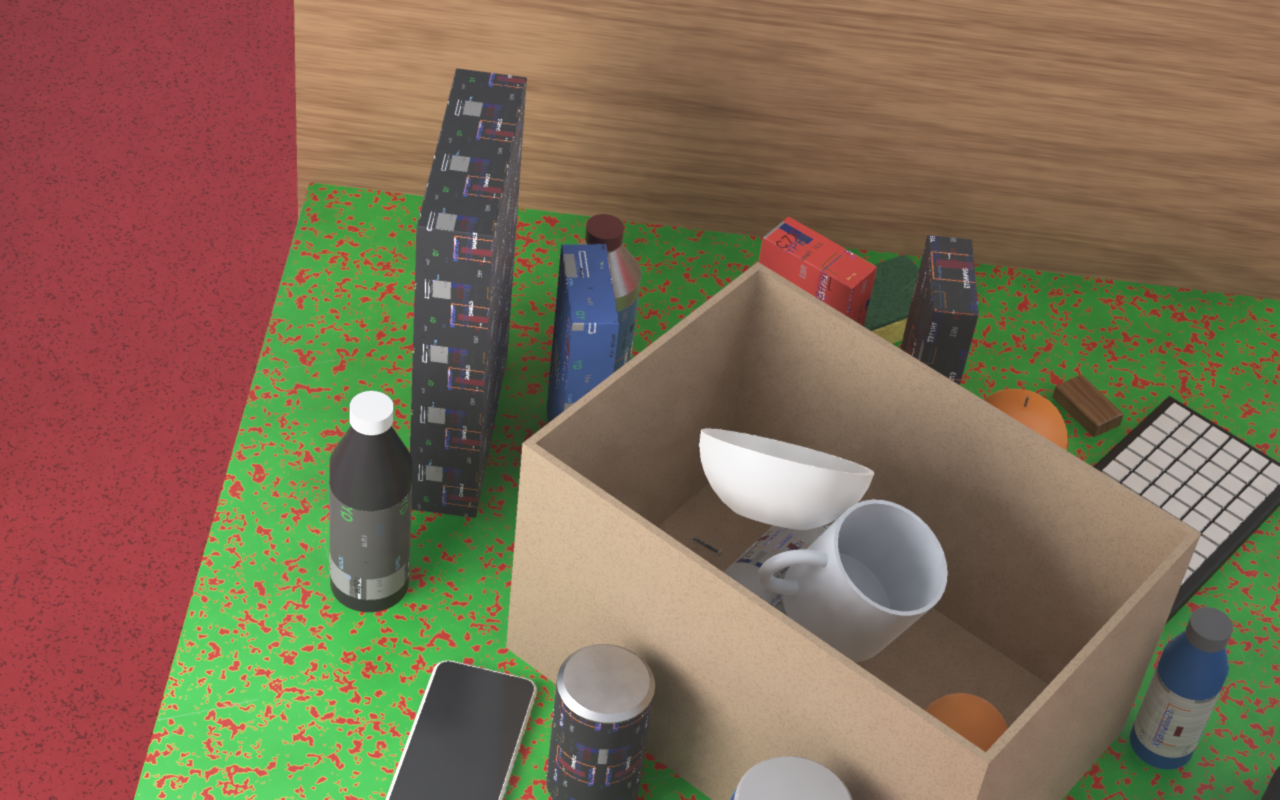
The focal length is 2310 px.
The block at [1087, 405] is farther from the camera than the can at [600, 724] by 0.40 m.
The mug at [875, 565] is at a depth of 1.63 m.
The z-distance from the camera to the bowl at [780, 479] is 1.53 m.
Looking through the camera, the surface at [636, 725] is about 1.54 m away.
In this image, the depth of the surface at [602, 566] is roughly 1.57 m.
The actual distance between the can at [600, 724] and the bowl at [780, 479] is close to 0.20 m.
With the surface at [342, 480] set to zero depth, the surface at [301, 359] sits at 0.27 m.
